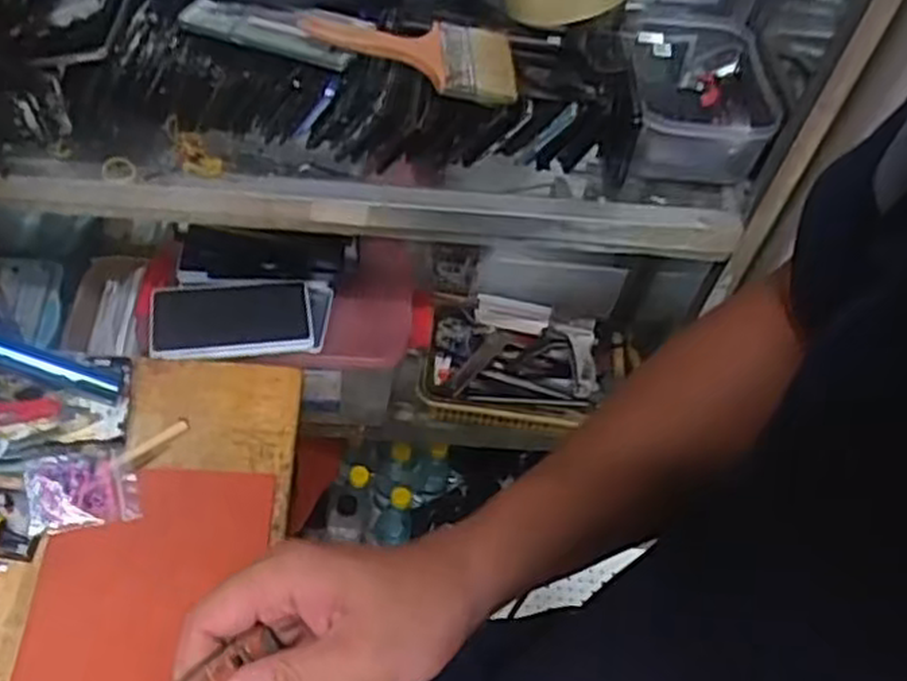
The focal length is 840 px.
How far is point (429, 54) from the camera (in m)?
0.71
